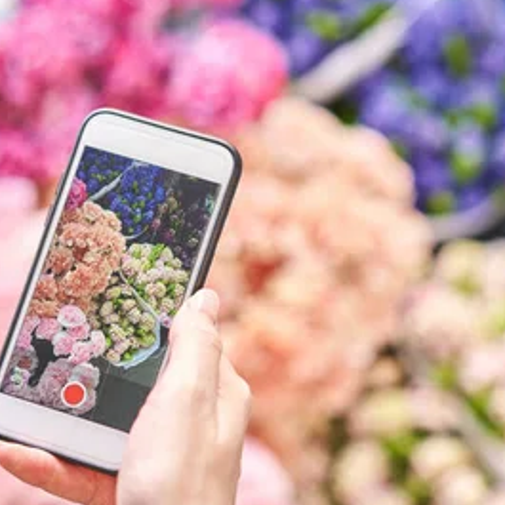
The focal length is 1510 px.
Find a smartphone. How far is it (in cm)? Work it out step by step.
Location: (107, 286)
Endpoints: (42, 446), (172, 130)
Apparent span = sqrt((172 - 42)^2 + (446 - 130)^2) = 342 px
Physical span: about 14.0 cm
Depth = focal length * physical span / apparent span = 1510 * 14.0 / 342 = 61.8 cm
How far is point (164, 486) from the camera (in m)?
0.56
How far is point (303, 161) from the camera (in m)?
0.83
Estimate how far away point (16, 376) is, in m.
0.62
